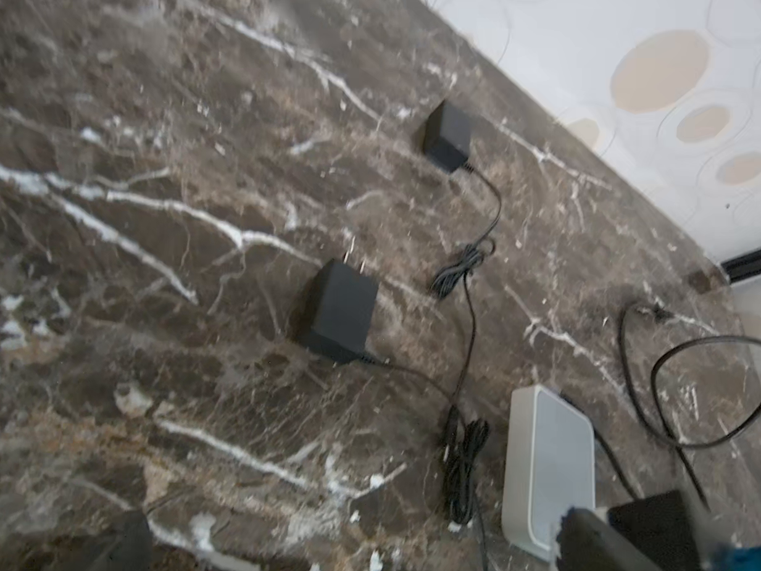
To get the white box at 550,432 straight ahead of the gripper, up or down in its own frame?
down
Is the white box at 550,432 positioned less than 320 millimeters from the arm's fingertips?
yes
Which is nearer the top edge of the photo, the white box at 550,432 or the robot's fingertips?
the white box at 550,432
